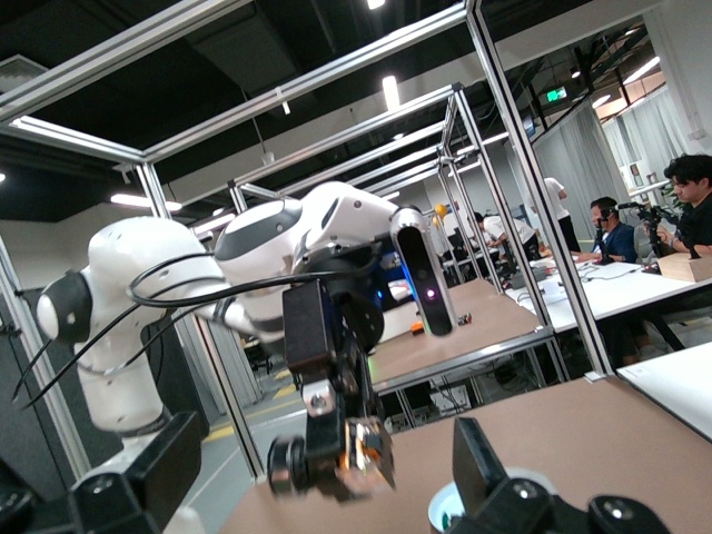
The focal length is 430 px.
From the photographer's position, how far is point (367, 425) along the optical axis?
0.926 ft

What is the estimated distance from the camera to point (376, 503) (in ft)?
3.454

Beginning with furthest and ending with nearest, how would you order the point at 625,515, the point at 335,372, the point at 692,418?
the point at 692,418 > the point at 335,372 > the point at 625,515

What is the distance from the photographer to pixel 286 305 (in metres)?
0.320

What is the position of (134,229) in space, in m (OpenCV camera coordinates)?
(-0.279, -0.049, 0.532)

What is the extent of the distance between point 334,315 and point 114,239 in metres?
0.355

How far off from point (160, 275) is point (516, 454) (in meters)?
0.939

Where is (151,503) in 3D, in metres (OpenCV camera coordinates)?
(-0.056, 0.063, 0.115)

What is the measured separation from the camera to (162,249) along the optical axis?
0.527m

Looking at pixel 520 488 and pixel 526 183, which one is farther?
pixel 526 183

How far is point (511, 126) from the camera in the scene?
1259 millimetres

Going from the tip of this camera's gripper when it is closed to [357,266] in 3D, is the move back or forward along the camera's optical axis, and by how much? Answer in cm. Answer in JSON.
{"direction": "forward", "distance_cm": 17.1}

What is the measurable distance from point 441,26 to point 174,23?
32.69 inches

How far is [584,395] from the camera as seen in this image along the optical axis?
1221mm

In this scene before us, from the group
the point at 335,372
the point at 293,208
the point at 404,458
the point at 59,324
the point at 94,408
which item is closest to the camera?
the point at 335,372

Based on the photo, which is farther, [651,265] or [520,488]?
[651,265]

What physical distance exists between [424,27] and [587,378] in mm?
1205

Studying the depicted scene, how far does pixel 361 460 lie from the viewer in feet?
0.875

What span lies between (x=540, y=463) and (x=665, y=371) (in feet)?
1.662

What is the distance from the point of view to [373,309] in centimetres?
33.4

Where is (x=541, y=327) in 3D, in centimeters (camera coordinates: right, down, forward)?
(86.8, 28.0, 204.0)

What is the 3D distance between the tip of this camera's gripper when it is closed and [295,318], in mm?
152

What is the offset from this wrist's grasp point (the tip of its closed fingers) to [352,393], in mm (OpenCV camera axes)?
(6, 26, 134)

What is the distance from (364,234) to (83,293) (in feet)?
1.384

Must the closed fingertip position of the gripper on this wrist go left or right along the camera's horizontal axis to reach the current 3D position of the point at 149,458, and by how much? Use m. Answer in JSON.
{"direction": "left", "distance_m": 0.047}

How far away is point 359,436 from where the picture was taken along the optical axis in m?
0.273

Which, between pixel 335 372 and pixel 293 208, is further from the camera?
pixel 293 208
